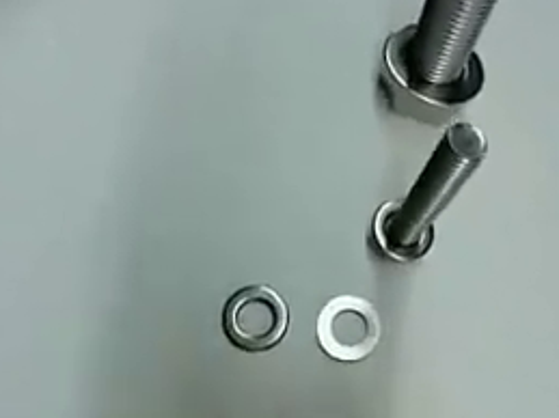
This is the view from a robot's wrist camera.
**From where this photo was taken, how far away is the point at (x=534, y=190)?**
14.9 cm

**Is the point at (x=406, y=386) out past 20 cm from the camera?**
no

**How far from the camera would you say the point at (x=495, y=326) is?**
13.1 cm

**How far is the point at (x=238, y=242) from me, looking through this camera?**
14.2 cm

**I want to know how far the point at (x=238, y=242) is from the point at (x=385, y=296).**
4.9 cm

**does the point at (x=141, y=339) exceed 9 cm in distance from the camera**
yes

